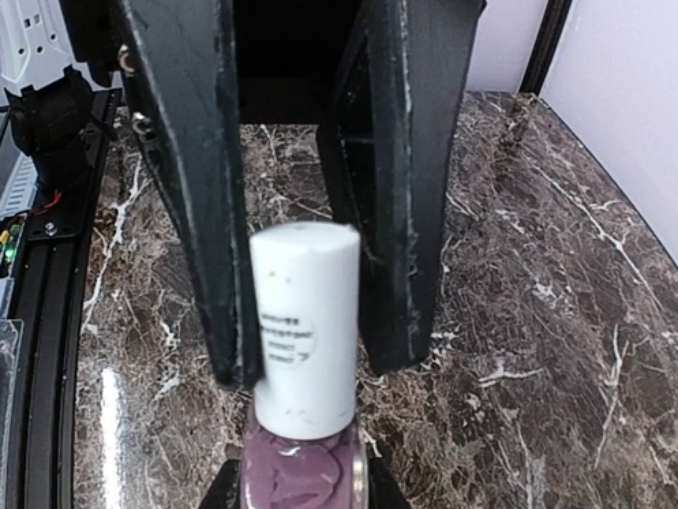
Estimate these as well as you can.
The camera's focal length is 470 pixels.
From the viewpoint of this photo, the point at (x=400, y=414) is 14.3 inches away.
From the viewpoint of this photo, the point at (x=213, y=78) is 2.4 inches away.
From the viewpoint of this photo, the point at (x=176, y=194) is 2.4 inches away.
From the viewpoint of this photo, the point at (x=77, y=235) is 16.9 inches away.
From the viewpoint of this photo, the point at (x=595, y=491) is 13.0 inches away.
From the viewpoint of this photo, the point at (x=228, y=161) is 2.4 inches away.
